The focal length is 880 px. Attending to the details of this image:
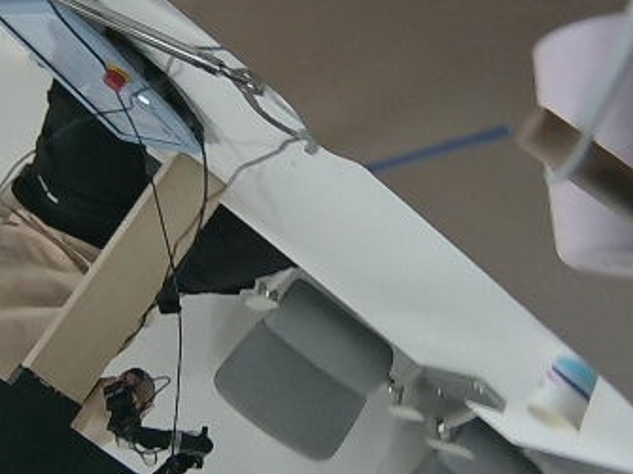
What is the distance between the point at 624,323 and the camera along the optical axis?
76.7 centimetres

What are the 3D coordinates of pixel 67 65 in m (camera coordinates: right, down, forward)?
(-0.345, -0.238, 1.196)

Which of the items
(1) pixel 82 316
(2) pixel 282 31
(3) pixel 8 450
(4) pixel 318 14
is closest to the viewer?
(4) pixel 318 14

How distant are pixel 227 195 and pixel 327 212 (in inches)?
9.78

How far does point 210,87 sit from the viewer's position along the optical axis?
1.068 metres

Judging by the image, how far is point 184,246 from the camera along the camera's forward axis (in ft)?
4.412

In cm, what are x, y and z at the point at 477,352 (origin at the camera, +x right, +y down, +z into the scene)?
(25.1, 18.1, 140.2)

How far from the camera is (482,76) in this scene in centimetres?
56.8

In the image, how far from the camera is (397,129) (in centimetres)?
68.6

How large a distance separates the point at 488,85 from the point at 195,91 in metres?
0.596

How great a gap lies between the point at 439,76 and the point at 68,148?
1.097 meters

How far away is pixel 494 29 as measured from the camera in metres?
0.524

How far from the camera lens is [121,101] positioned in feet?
3.830

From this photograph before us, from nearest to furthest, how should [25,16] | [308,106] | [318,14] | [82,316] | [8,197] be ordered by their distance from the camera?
[318,14] → [308,106] → [25,16] → [82,316] → [8,197]

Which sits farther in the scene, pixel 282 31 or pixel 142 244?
pixel 142 244

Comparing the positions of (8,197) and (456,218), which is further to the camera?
(8,197)

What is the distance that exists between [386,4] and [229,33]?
0.180 meters

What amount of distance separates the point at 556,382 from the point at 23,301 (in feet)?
3.394

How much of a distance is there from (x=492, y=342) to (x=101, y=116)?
2.215 feet

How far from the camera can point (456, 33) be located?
544mm

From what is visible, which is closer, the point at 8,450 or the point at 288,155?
the point at 288,155

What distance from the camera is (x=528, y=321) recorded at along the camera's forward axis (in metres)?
1.165

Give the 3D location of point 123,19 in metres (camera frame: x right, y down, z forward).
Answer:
(-0.197, -0.222, 0.887)
